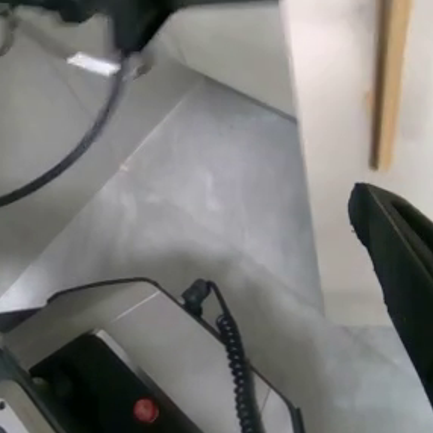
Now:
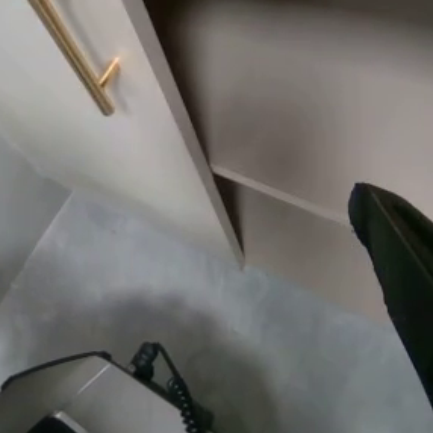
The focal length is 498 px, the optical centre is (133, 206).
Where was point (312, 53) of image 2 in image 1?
out of view
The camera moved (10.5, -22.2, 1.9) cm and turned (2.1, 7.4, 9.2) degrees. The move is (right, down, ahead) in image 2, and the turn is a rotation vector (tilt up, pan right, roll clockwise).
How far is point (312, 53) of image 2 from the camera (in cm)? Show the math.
Match in image 1: out of view, so can't triangulate
Depth by eye ≈ 54.4 cm
